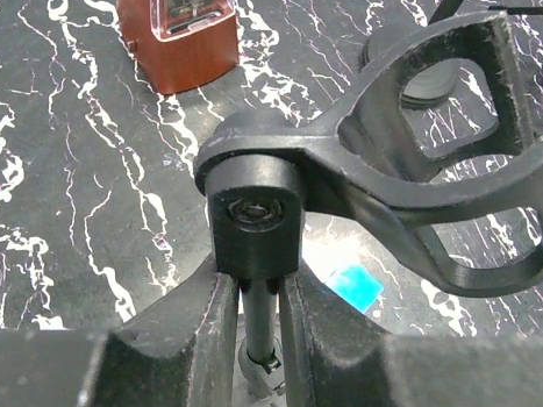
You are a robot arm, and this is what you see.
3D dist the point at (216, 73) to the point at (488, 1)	37 centimetres
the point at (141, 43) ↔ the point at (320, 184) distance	39 centimetres
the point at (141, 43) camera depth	42 centimetres
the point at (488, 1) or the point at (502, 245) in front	the point at (502, 245)
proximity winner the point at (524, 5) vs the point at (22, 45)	the point at (22, 45)
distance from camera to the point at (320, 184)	9 centimetres
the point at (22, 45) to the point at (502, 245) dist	50 centimetres
